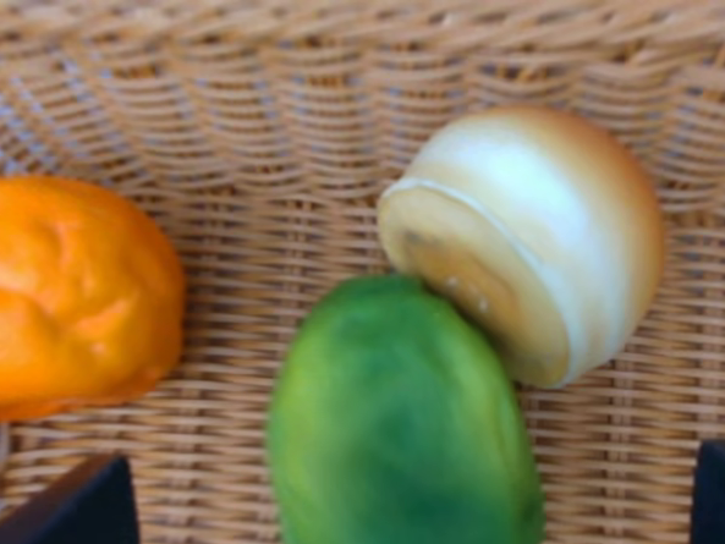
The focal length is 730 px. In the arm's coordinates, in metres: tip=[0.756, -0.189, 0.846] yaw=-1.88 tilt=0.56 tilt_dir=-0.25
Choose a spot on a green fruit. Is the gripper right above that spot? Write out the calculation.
Green fruit: at (402, 452)
Going straight down, the gripper lands at: (417, 472)
Error right in the image ≈ -0.003 m
Error up in the image ≈ 0.004 m
Image right, in the arm's axes = (cos(yaw), sin(yaw)) = (cos(-1.88), sin(-1.88)) = (-0.304, -0.953)
Image up, in the arm's axes = (-sin(yaw), cos(yaw)) = (0.953, -0.304)
Move = error right × image right + error up × image up = -0.003 × (-0.304, -0.953) + 0.004 × (0.953, -0.304) = (0.005, 0.002) m
Goal = tip + move = (0.756, -0.189) + (0.005, 0.002) = (0.761, -0.187) m
Distance to move = √(0.005² + 0.002²) = 0.005 m
Lined up (within 0.02 m)? 0.005 < 0.02, so yes
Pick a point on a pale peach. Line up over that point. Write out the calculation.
Pale peach: at (537, 234)
Going straight down, the gripper lands at: (417, 472)
Error right in the image ≈ 0.027 m
Error up in the image ≈ 0.051 m
Image right, in the arm's axes = (cos(yaw), sin(yaw)) = (cos(-1.88), sin(-1.88)) = (-0.304, -0.953)
Image up, in the arm's axes = (-sin(yaw), cos(yaw)) = (0.953, -0.304)
Move = error right × image right + error up × image up = 0.027 × (-0.304, -0.953) + 0.051 × (0.953, -0.304) = (0.040, -0.041) m
Goal = tip + move = (0.756, -0.189) + (0.040, -0.041) = (0.796, -0.230) m
Distance to move = √(0.040² + (-0.041)²) = 0.057 m
Already lined up (within 0.02 m)? 0.057 ≥ 0.02, so no
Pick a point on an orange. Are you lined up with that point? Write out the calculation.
Orange: at (78, 294)
Going straight down, the gripper lands at: (417, 472)
Error right in the image ≈ -0.074 m
Error up in the image ≈ 0.039 m
Image right, in the arm's axes = (cos(yaw), sin(yaw)) = (cos(-1.88), sin(-1.88)) = (-0.304, -0.953)
Image up, in the arm's axes = (-sin(yaw), cos(yaw)) = (0.953, -0.304)
Move = error right × image right + error up × image up = -0.074 × (-0.304, -0.953) + 0.039 × (0.953, -0.304) = (0.060, 0.059) m
Goal = tip + move = (0.756, -0.189) + (0.060, 0.059) = (0.816, -0.130) m
Distance to move = √(0.060² + 0.059²) = 0.084 m
Lined up (within 0.02 m)? 0.084 ≥ 0.02, so no
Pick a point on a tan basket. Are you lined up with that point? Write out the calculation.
Tan basket: at (243, 72)
Going straight down, the gripper lands at: (417, 472)
Error right in the image ≈ -0.043 m
Error up in the image ≈ 0.100 m
Image right, in the arm's axes = (cos(yaw), sin(yaw)) = (cos(-1.88), sin(-1.88)) = (-0.304, -0.953)
Image up, in the arm's axes = (-sin(yaw), cos(yaw)) = (0.953, -0.304)
Move = error right × image right + error up × image up = -0.043 × (-0.304, -0.953) + 0.100 × (0.953, -0.304) = (0.108, 0.011) m
Goal = tip + move = (0.756, -0.189) + (0.108, 0.011) = (0.864, -0.178) m
Distance to move = √(0.108² + 0.011²) = 0.109 m
Lined up (within 0.02 m)? 0.109 ≥ 0.02, so no
